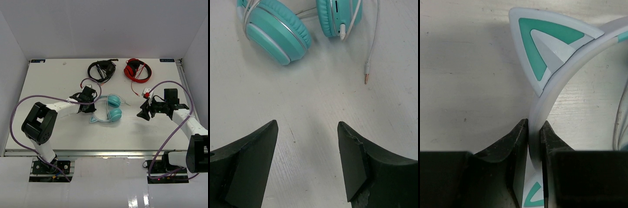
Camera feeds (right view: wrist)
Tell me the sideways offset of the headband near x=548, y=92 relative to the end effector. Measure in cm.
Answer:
Right 1.0 centimetres
